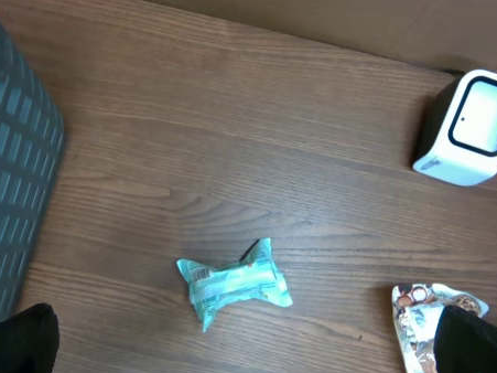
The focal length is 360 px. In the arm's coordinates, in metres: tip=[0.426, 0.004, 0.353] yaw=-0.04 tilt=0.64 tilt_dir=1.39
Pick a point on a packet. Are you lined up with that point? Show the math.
Packet: at (248, 279)
Where the gripper would land if lowered straight down: (211, 276)
Offset right in the image ~ 0.042 m
Offset up in the image ~ -0.003 m
Image right, in the arm's axes = (cos(yaw), sin(yaw)) = (cos(-0.04), sin(-0.04)) = (0.999, -0.040)
Image up, in the arm's axes = (-sin(yaw), cos(yaw)) = (0.040, 0.999)
Move = offset right * image right + offset up * image up = 0.042 * (0.999, -0.040) + (-0.003) * (0.040, 0.999) = (0.042, -0.005) m
New position = tip + move = (0.426, 0.004) + (0.042, -0.005) = (0.468, -0.001) m
Length of the move = sqrt(0.042**2 + (-0.005)**2) = 0.042 m
Lined up (within 0.02 m)? 0.042 >= 0.02, so no
